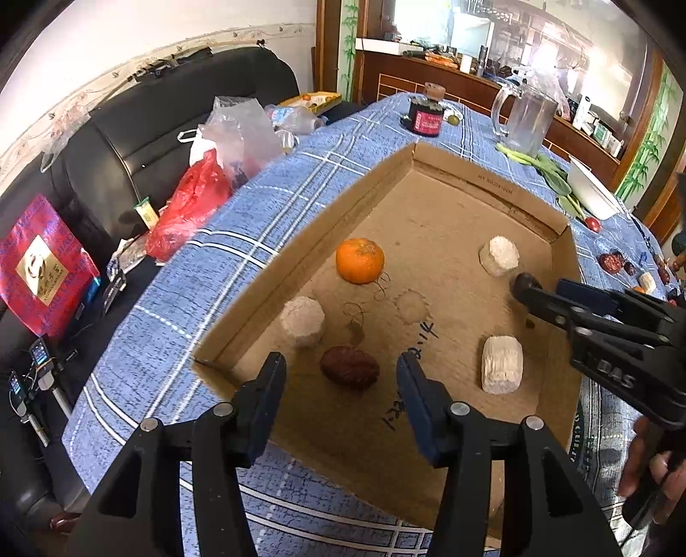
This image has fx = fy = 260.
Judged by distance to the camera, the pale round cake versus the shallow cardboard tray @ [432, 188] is closer.
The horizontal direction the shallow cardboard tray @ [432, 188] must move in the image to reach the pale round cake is left.
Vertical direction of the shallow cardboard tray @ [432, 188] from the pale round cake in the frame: up
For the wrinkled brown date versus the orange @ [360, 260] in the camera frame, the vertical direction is down.
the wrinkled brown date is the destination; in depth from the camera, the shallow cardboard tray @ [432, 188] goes closer
